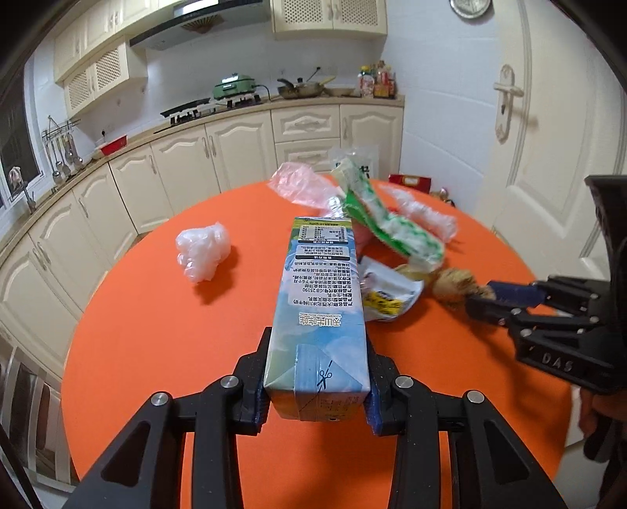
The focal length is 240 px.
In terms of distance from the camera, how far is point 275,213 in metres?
0.342

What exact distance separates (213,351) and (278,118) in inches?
58.33

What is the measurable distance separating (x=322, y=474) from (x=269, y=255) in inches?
8.85

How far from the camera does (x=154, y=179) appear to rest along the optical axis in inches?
56.21

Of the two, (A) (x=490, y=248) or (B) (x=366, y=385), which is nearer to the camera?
(B) (x=366, y=385)

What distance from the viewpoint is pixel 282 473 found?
126 millimetres

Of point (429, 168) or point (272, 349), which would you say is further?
point (429, 168)

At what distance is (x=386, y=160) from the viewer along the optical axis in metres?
1.498

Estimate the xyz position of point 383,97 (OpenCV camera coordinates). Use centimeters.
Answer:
(43.8, -111.6, 125.6)

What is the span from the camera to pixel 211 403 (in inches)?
2.71

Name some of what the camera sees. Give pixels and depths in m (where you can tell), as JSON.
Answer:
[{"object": "white door", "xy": [521, 157]}, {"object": "orange round table", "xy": [157, 313], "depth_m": 0.230}, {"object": "crumpled white plastic ball", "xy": [202, 251], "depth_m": 0.236}, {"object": "pink bag", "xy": [302, 186]}]

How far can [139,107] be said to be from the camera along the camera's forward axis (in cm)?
142.8

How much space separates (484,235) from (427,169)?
1.139 metres

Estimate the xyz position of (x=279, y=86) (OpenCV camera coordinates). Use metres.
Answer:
(-0.249, -1.336, 1.415)

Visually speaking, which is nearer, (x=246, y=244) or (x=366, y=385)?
(x=366, y=385)

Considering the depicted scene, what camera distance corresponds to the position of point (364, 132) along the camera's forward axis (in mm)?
1367

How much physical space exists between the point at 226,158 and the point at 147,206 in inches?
29.51

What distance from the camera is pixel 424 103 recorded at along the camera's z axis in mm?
1028
